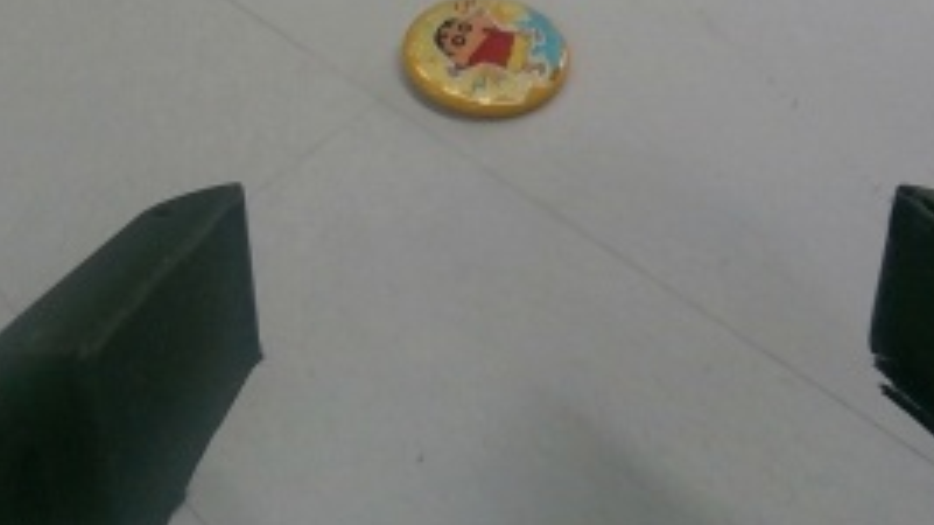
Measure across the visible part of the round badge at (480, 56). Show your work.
Real span: about 4.3 cm
Edges: (404, 56), (568, 56)
Span in pixels = 568 - 404 = 164 px
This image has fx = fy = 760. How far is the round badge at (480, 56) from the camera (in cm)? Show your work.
Depth = focal length * real span / span in pixels = 760 * 4.3 / 164 = 19.9 cm
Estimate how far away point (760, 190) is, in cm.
18.5
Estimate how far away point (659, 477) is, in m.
0.14
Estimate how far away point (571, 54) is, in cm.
21.2
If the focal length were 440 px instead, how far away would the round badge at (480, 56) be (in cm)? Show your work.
Depth = focal length * real span / span in pixels = 440 * 4.3 / 164 = 11.5 cm
